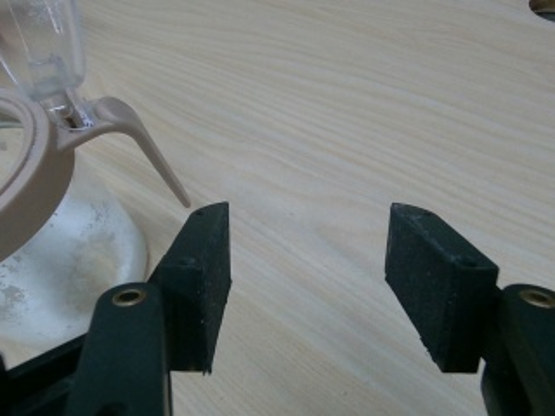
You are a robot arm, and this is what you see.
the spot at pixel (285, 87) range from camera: 27.1 cm
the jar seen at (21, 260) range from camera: 12.4 cm
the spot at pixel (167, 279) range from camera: 7.1 cm
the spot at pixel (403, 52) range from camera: 27.9 cm
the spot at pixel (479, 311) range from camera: 7.2 cm
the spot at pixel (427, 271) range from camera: 8.0 cm
